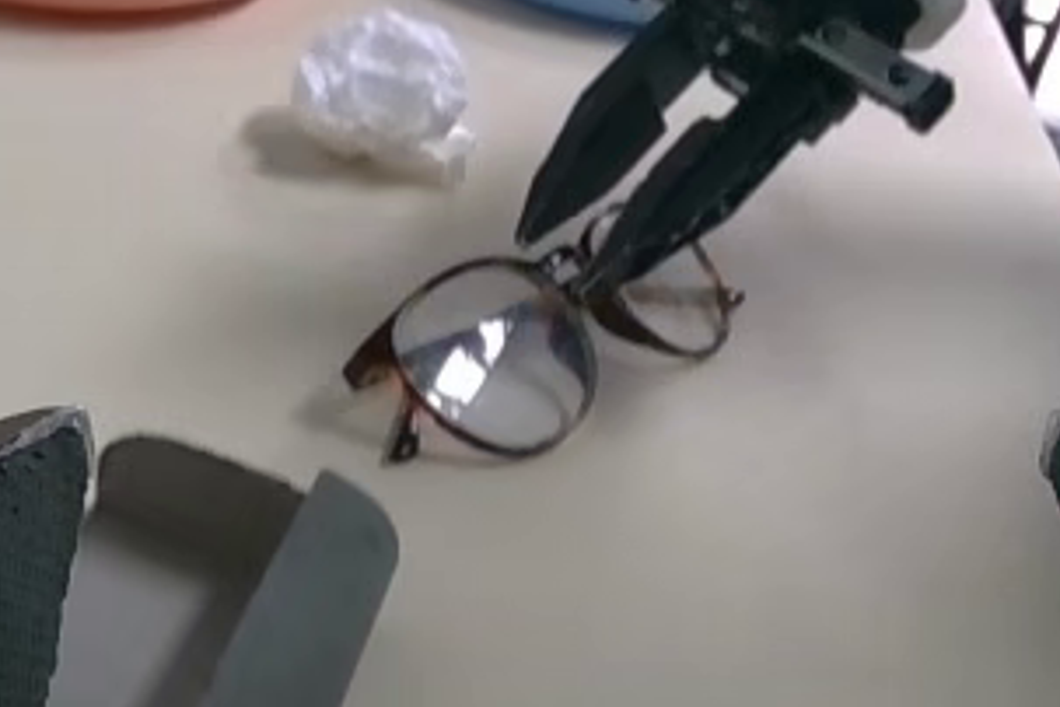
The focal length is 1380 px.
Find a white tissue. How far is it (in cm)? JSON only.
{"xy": [383, 85], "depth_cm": 41.1}
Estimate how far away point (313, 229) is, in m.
0.387
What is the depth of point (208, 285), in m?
0.353
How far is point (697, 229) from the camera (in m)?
0.334
